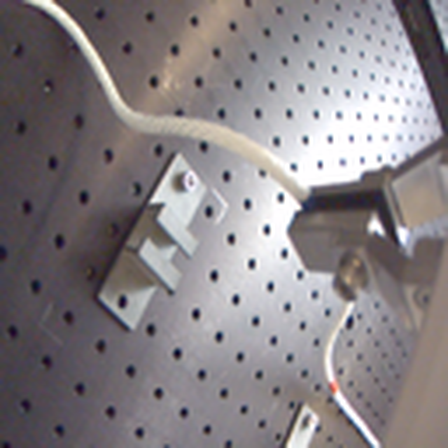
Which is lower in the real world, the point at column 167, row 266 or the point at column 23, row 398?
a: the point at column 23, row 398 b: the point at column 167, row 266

a

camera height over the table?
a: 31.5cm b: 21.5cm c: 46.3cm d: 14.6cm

b

